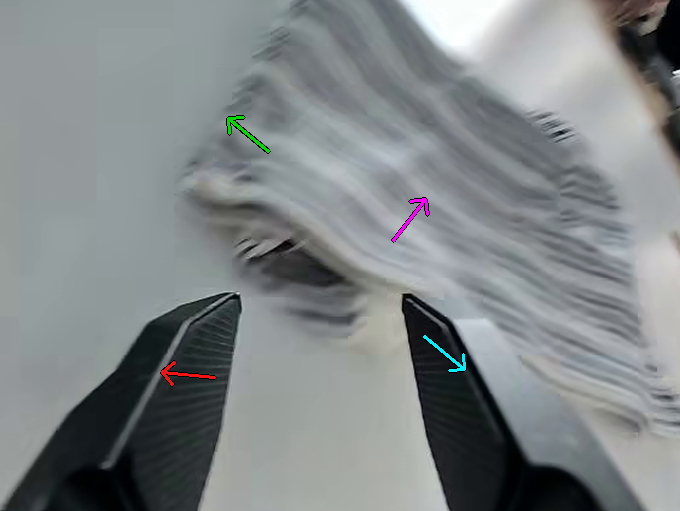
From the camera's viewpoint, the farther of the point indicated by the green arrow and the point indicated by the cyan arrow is the point indicated by the green arrow.
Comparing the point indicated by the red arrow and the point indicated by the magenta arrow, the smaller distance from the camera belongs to the point indicated by the red arrow.
